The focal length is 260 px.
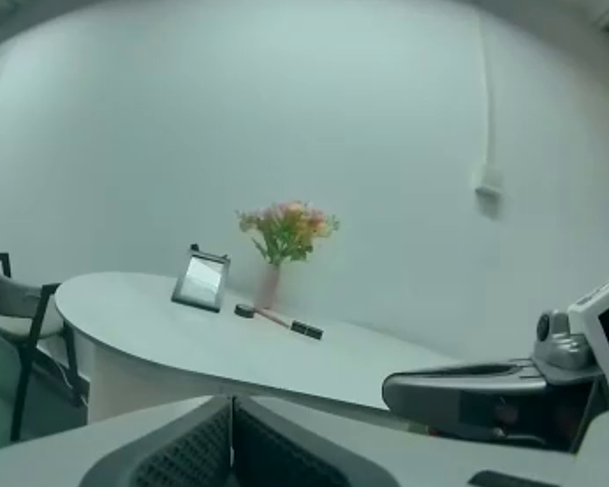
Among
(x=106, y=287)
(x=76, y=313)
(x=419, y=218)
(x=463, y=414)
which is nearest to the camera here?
(x=463, y=414)

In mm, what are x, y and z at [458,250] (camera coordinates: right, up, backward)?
(534, -18, -913)

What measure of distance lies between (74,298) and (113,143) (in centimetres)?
93.5

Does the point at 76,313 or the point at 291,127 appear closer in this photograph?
the point at 76,313

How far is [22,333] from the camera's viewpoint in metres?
0.575

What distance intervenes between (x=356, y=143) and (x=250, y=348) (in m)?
0.786

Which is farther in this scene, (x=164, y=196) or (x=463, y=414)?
(x=164, y=196)

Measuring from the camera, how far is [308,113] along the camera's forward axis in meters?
0.949

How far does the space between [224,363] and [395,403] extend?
0.865ft

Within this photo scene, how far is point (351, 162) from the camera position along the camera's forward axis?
3.063ft

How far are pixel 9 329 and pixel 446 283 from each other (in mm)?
1581

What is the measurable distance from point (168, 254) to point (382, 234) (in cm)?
78.1

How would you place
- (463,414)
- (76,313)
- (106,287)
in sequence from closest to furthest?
1. (463,414)
2. (76,313)
3. (106,287)

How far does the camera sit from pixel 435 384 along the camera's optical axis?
0.490 ft

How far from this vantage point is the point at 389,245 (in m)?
0.915

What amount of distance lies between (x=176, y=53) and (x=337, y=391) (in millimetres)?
1389

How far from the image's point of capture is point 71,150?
0.978 meters

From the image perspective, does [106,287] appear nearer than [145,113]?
Yes

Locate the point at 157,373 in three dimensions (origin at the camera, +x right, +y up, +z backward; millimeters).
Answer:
(-224, -208, -345)

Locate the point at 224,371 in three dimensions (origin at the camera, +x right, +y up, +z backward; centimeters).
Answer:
(-10.2, -17.5, -32.3)

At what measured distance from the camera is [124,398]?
13.14 inches

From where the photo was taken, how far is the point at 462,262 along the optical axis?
2.987 ft

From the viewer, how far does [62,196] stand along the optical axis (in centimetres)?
96.3
